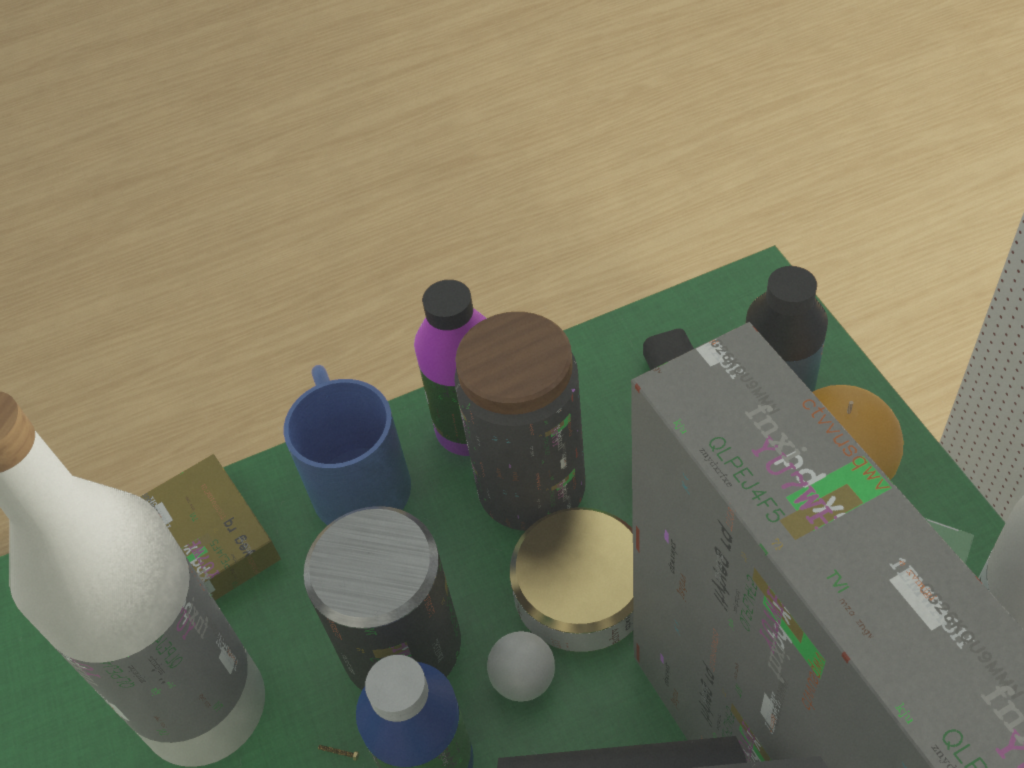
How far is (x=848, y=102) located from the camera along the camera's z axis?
1902 millimetres

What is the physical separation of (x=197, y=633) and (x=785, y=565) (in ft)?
1.057

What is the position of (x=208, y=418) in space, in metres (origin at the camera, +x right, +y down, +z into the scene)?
(-0.422, 0.048, 1.628)

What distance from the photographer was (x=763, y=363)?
1.577ft

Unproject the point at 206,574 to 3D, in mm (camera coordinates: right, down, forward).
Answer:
(-192, 120, 735)

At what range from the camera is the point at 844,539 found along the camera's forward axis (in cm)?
42.9

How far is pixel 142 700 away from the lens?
60.7 cm

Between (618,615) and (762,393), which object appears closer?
(762,393)

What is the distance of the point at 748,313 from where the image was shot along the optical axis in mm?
753

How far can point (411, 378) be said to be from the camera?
1.640m

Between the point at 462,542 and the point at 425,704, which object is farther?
the point at 462,542

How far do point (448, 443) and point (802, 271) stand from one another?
259mm

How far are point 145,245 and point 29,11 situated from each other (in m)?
0.739

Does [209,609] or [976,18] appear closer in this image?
[209,609]

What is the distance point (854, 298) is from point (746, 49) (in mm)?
576

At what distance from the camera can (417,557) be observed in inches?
24.93

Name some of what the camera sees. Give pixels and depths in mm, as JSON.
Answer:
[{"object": "jar", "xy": [521, 417], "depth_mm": 660}, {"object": "mug", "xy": [344, 436], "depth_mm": 794}]

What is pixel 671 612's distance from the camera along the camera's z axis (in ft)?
1.912
